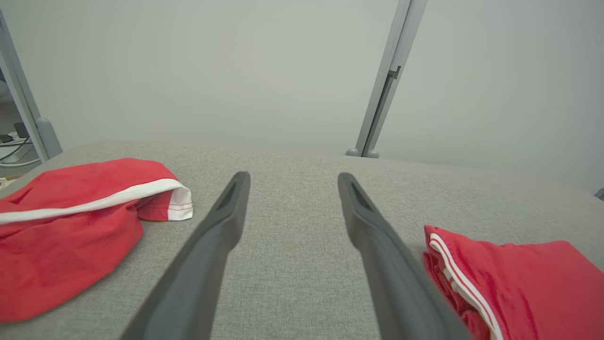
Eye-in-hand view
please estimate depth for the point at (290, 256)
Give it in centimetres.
22.8 cm

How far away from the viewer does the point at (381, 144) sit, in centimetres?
75.3 cm

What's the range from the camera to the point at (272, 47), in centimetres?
58.5 cm

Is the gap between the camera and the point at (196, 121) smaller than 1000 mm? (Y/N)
Y

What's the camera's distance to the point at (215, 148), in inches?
16.2 in

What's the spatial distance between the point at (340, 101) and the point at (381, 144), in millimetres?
206 mm

